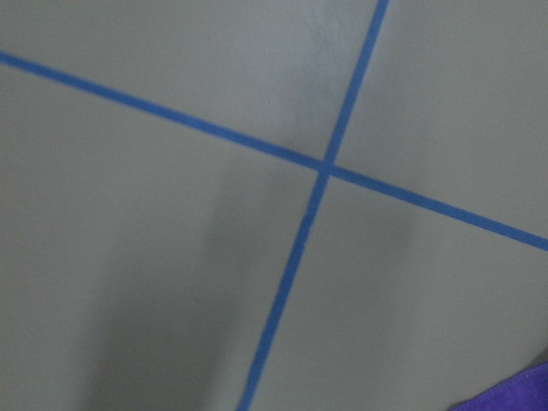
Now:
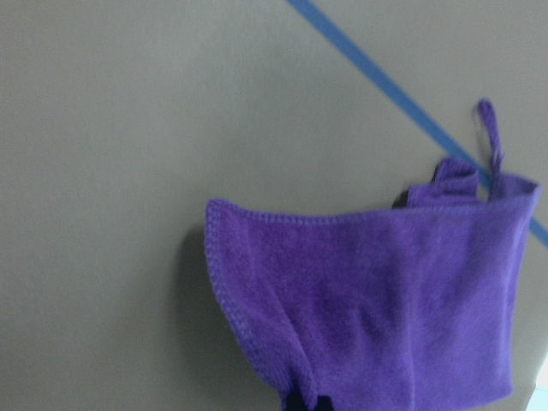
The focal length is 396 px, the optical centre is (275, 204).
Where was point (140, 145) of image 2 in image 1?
[406, 337]
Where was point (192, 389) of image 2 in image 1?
out of view
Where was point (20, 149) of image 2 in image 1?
[350, 361]
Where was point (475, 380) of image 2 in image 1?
out of view
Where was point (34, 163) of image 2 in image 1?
[359, 366]
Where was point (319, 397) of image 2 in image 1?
out of view
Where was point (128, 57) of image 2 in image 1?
[384, 289]
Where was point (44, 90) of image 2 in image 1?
[351, 324]
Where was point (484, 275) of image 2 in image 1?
out of view
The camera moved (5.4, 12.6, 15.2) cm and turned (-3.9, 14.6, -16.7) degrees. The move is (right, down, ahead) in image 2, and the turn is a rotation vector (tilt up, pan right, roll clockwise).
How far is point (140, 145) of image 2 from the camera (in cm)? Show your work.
Same point in image 1: (406, 337)
Lens distortion: small
With the camera's turn undone = (406, 337) rotated by (3.9, -14.6, 16.7) degrees = (264, 319)
Disparity in y = 319 - 145 = 174 px
Pixels from centre = 319 - 204 = 115 px
Depth = (focal length * move down - pixels from centre * move ahead) / disparity = (396 * 12.6 - 115 * 15.2) / 174 = (4989.6 - 1748) / 174 = 3241.6 / 174 = 18.6 cm
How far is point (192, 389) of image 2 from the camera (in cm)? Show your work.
Same point in image 1: out of view, so can't triangulate
Depth ~ 19.1 cm
